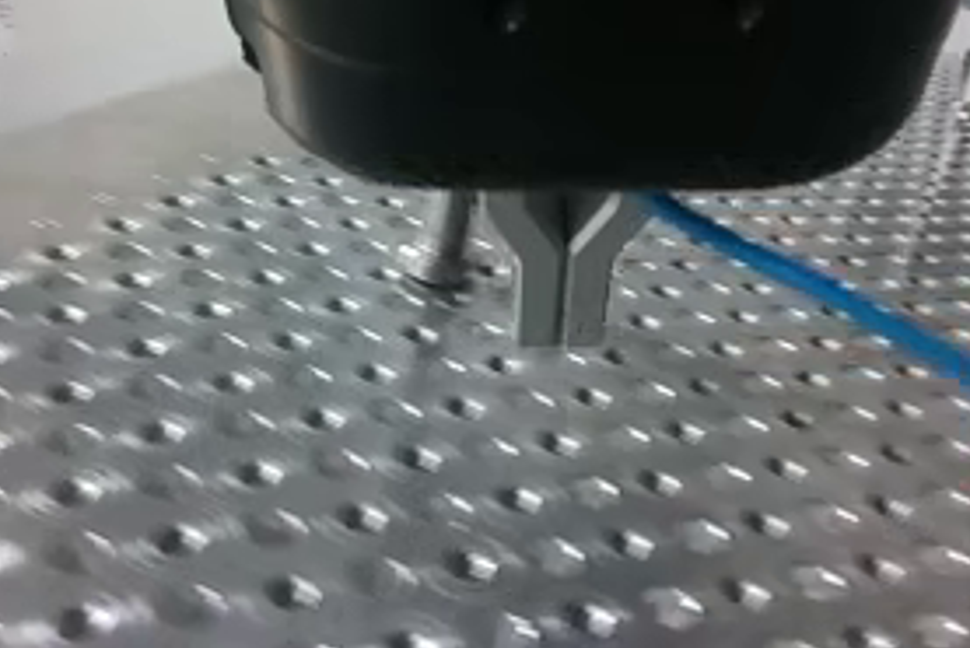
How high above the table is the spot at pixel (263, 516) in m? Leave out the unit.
0.000
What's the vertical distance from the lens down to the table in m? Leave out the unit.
0.113
